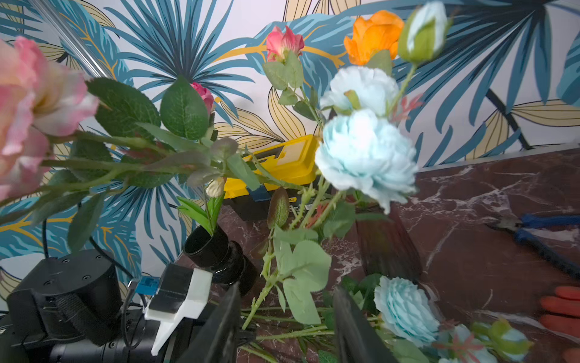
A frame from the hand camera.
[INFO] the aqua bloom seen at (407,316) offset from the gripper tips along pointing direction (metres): 0.078
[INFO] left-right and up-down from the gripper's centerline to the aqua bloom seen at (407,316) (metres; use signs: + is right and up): +0.136, -0.143
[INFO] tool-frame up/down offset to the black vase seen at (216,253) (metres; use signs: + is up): -0.263
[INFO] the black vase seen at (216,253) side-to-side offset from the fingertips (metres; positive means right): -0.160
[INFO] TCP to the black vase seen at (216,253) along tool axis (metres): 0.281
